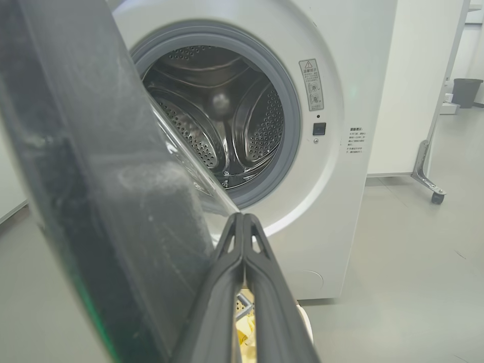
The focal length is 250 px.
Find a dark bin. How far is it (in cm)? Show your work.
Pixel: (466, 91)
Edge pixels: (465, 108), (468, 79)
Size in pixels = sqrt((468 - 465)^2 + (108 - 79)^2) = 29 px
True size: about 30.6 cm
Distance from the camera = focal length * true size / size in pixels = 250 * 30.6 / 29 = 263.8 cm
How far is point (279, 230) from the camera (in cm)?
52.5
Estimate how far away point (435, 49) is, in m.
0.905
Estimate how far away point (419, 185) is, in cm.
121.2
